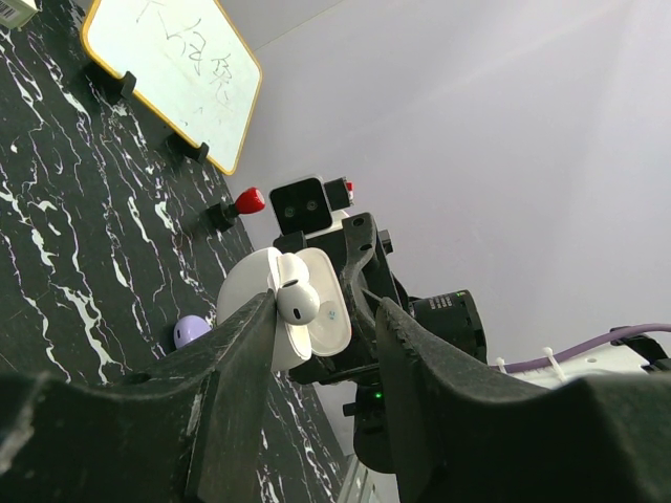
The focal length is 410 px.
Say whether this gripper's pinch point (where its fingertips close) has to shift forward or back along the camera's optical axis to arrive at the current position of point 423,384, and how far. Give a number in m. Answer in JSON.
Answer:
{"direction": "back", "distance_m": 0.074}

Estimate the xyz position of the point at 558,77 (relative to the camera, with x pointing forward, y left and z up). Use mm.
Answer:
(630, -357, 275)

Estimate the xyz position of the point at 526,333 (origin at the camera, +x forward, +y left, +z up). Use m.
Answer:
(0.636, -0.309, -0.124)

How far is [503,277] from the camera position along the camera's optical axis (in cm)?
64.5

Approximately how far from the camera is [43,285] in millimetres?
277

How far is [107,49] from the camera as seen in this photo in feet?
1.429

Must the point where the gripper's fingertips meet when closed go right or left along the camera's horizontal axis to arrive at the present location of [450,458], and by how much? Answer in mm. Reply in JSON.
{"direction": "right", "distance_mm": 19}

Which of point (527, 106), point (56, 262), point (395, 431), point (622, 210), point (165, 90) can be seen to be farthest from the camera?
point (527, 106)

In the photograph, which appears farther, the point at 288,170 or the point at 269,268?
the point at 288,170

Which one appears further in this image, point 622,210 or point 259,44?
point 259,44

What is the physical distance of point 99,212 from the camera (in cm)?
36.5

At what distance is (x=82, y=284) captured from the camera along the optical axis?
30.9cm

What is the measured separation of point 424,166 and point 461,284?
0.204 meters

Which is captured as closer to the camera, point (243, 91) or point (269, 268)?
point (269, 268)

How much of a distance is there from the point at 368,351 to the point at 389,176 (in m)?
0.506

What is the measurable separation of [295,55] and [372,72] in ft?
0.502

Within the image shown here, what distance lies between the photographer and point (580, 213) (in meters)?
0.616

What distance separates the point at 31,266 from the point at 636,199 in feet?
2.405

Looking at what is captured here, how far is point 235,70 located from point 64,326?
0.504m

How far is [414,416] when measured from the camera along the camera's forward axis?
8.0 centimetres

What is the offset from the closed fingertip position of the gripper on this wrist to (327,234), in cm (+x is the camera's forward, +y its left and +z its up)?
(14.5, -0.2, 3.3)

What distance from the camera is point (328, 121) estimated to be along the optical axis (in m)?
0.727

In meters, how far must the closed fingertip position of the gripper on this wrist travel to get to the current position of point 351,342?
0.087

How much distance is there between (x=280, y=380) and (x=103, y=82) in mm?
429

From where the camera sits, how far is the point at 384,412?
1.028 feet

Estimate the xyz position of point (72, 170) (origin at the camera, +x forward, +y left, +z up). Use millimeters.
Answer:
(357, 224, 74)

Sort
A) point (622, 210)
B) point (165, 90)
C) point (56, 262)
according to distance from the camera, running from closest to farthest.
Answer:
point (56, 262) → point (165, 90) → point (622, 210)
